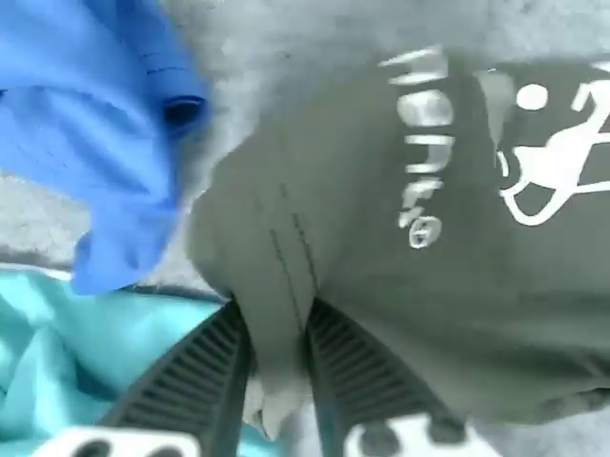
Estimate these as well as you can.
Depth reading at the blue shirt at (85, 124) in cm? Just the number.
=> 14
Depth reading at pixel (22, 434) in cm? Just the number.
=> 18
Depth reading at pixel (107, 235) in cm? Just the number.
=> 16
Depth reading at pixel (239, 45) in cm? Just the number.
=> 17
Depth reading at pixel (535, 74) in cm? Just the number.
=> 16
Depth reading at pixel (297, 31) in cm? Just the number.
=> 17
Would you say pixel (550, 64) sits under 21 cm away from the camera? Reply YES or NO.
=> YES
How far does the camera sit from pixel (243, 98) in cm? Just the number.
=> 18
